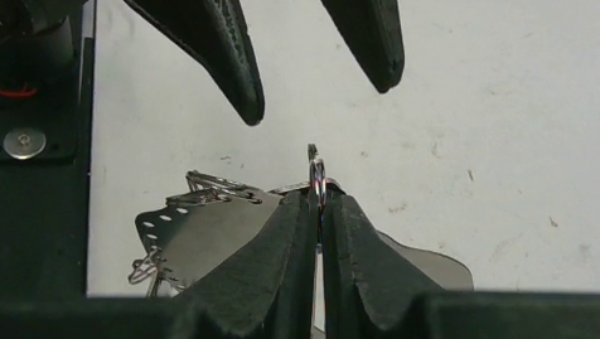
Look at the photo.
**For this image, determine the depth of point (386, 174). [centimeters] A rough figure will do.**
51 cm

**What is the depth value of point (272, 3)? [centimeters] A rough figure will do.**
60 cm

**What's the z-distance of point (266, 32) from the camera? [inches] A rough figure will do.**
22 in

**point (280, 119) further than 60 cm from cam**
no

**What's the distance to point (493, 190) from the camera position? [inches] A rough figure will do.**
21 in

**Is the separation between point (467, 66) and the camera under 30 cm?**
no

